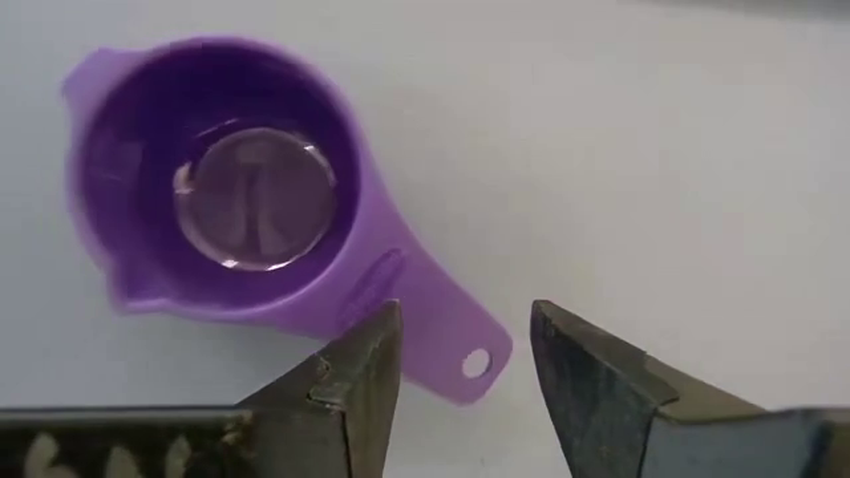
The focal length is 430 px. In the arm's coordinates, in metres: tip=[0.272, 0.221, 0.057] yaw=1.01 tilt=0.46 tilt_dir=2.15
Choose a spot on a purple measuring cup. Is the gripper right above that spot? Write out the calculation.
Purple measuring cup: at (164, 101)
Going straight down, the gripper lands at: (420, 300)
Gap right in the image ≈ -0.084 m
Gap up in the image ≈ 0.062 m
Image right, in the arm's axes = (cos(yaw), sin(yaw)) = (cos(1.01), sin(1.01)) = (0.532, 0.847)
Image up, in the arm's axes = (-sin(yaw), cos(yaw)) = (-0.847, 0.532)
Move = gap right × image right + gap up × image up = -0.084 × (0.532, 0.847) + 0.062 × (-0.847, 0.532) = (-0.097, -0.038) m
Goal = tip + move = (0.272, 0.221) + (-0.097, -0.038) = (0.175, 0.183) m
Distance to move = √((-0.097)² + (-0.038)²) = 0.104 m
Lined up (within 0.02 m)? 0.104 ≥ 0.02, so no
